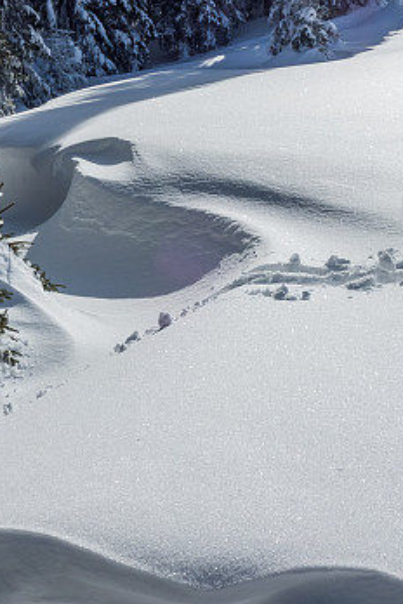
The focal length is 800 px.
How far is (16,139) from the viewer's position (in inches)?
451

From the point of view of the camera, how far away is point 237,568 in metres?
2.36

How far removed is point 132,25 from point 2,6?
6.29 m

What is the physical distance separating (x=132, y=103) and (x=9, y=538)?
34.0ft

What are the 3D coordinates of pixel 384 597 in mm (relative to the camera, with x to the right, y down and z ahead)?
(457, 727, 2095)

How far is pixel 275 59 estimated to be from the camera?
19973 mm

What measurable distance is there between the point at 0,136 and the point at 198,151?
13.8 ft

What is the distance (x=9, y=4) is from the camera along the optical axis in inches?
718

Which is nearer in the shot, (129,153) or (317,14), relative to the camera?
(129,153)

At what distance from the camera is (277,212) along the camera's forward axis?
7.32m

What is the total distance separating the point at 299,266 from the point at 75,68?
16.8 m

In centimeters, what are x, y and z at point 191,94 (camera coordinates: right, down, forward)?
(-15, -333, 1253)

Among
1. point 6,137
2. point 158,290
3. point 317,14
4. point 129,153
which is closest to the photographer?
point 158,290

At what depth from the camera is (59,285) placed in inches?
281

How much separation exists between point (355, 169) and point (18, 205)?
5.08 m

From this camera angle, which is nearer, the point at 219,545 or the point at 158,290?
the point at 219,545

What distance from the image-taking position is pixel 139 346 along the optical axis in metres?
4.70

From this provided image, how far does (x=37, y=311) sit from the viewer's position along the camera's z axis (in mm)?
5972

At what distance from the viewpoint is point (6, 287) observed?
6.13 m

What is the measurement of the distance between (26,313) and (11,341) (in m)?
0.52

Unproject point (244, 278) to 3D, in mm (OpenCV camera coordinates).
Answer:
(301, -178, 5679)

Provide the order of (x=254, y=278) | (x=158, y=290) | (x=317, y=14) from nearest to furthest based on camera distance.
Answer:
(x=254, y=278) < (x=158, y=290) < (x=317, y=14)
